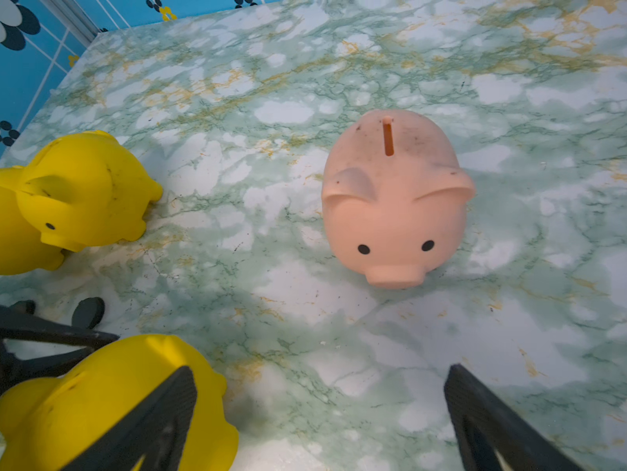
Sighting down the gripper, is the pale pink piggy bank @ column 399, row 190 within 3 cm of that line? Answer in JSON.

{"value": false}

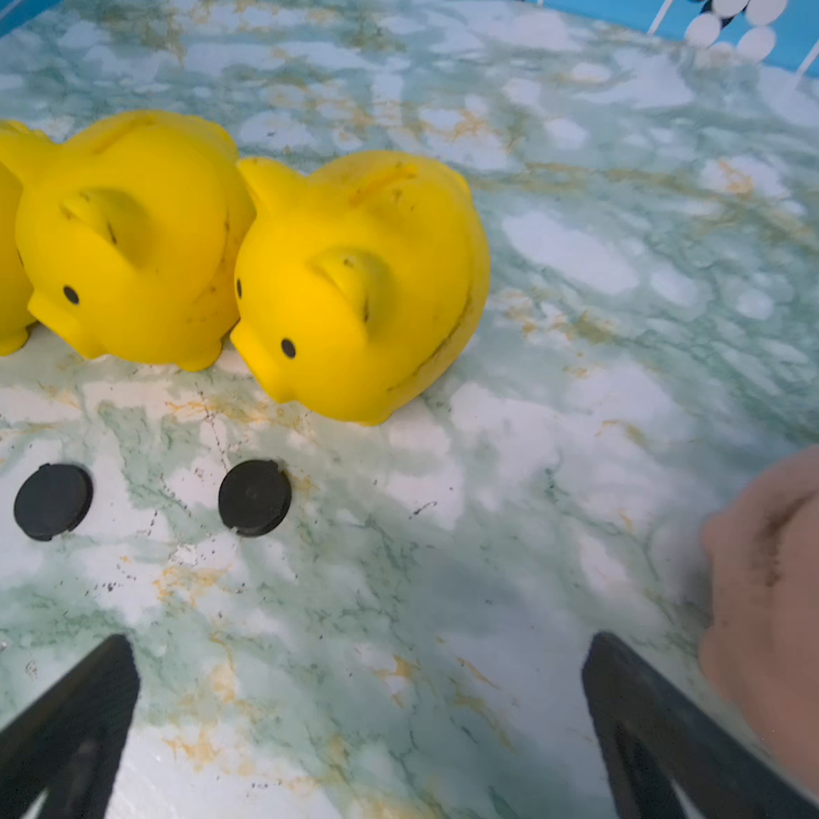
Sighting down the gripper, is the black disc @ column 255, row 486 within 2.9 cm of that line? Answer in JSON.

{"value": false}

